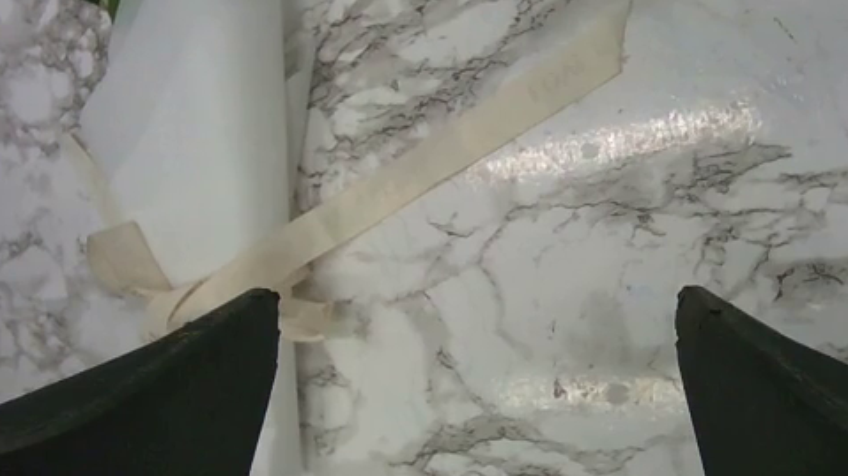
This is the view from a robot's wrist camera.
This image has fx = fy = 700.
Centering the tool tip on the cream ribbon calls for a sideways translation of 231 millimeters to the left.
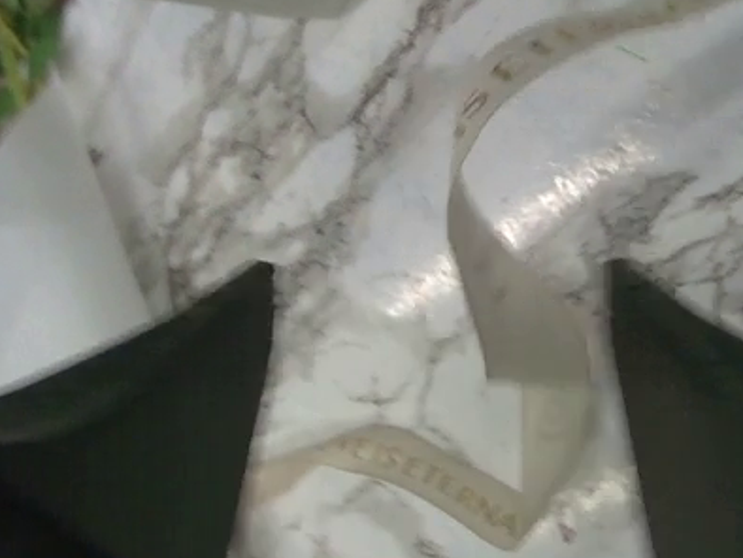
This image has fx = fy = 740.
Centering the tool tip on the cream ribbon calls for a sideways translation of 31 millimeters to the right.
